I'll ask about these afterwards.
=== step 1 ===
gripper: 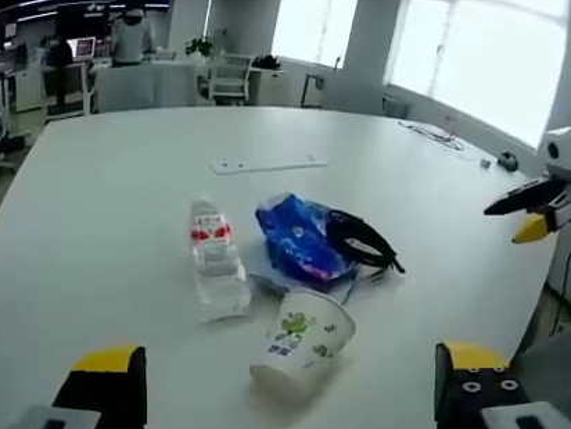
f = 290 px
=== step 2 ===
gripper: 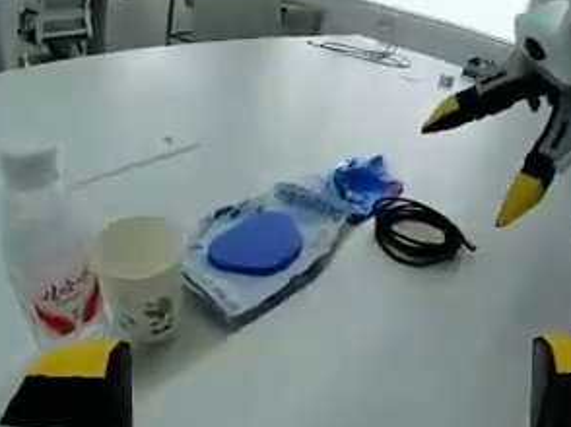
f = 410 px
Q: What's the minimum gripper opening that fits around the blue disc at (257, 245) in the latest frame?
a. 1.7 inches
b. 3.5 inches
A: b. 3.5 inches
